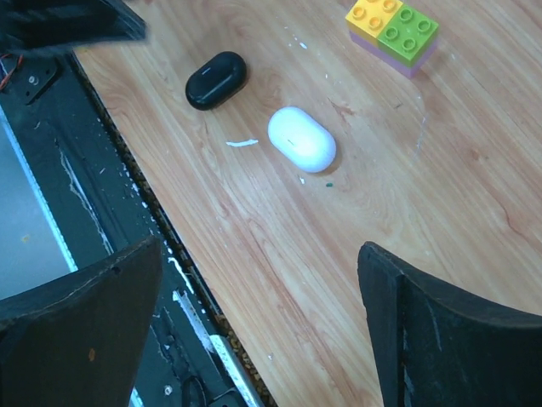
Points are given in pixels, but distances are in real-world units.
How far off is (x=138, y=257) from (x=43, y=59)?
444mm

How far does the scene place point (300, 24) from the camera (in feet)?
1.11

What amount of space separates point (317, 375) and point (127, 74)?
0.37 metres

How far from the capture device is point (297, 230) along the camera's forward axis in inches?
12.99

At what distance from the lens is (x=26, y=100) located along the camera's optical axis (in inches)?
17.96

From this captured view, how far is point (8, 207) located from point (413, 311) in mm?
527

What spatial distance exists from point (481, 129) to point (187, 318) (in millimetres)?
314

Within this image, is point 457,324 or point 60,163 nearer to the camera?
point 457,324

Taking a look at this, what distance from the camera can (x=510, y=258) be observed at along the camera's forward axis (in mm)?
271

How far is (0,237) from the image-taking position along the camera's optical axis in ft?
1.53

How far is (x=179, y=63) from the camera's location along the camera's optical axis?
38.4 centimetres

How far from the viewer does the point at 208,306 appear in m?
0.37

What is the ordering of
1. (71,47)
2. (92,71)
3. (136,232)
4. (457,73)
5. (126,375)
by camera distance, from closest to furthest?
(126,375) → (71,47) → (457,73) → (136,232) → (92,71)

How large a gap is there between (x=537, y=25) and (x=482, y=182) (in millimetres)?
124

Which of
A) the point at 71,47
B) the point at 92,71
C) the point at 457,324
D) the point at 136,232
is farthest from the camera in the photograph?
the point at 92,71

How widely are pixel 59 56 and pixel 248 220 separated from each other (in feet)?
1.06

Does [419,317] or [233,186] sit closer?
[419,317]

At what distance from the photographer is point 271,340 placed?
1.095ft

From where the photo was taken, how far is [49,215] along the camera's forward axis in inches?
17.18

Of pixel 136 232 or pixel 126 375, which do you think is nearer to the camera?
pixel 126 375

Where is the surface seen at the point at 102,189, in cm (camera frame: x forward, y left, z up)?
(41.1, 19.0, 1.6)

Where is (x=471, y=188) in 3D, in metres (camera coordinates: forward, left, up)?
(0.282, -0.157, 0.012)

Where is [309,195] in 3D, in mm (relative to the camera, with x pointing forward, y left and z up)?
(328, -34, 7)
